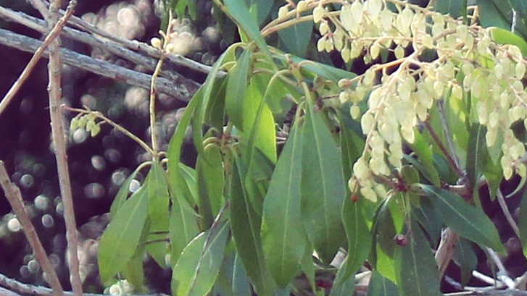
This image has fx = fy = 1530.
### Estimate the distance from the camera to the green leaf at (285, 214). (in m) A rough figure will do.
0.75 m.

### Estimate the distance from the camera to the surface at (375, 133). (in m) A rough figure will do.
0.67 m.

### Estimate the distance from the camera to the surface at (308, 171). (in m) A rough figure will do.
0.75 m.

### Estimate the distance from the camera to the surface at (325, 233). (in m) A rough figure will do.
0.74 m.

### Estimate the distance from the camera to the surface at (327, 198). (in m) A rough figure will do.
0.74 m.

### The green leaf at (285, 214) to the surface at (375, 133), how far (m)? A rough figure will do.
Close to 0.10 m.

